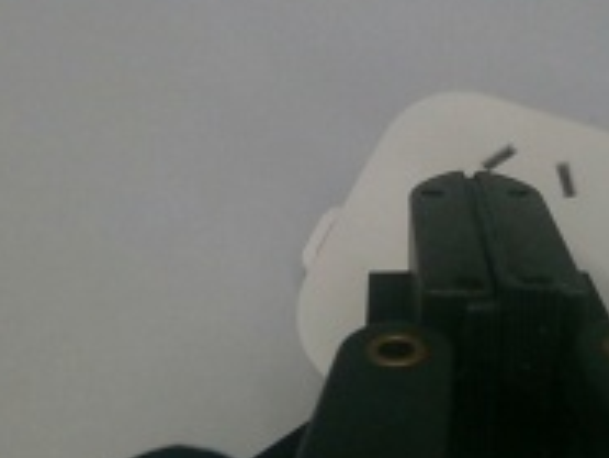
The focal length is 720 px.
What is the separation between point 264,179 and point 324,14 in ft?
0.19

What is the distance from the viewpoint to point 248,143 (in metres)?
0.19

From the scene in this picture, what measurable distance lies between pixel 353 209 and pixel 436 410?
79 millimetres

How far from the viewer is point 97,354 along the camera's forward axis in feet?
0.54

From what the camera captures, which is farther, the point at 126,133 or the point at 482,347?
the point at 126,133

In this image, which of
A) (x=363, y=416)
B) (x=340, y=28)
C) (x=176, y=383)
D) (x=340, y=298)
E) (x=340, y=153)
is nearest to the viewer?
(x=363, y=416)

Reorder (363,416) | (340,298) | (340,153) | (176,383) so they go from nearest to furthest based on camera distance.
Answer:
(363,416) → (340,298) → (176,383) → (340,153)

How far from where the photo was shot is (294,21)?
0.20 metres

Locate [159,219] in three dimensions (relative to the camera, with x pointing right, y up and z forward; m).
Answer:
(-0.035, 0.003, 0.180)

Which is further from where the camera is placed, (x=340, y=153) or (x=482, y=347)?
(x=340, y=153)

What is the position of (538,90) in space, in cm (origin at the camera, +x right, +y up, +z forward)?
(6.1, 3.6, 18.0)

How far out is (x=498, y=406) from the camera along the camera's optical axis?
0.240 feet

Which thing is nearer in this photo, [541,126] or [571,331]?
[571,331]

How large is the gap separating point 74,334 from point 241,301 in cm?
3.8

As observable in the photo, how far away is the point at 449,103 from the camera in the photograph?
145 mm

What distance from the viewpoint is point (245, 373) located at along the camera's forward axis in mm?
157

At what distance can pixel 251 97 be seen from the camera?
0.636 feet

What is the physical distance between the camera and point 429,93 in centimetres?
18.5

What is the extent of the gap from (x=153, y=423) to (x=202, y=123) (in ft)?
0.25

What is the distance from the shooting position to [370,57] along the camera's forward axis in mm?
194

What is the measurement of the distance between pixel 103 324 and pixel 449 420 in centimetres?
12.2

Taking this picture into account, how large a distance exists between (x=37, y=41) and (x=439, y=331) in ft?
0.60

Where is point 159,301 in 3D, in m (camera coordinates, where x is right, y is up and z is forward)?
(-0.032, -0.016, 0.169)
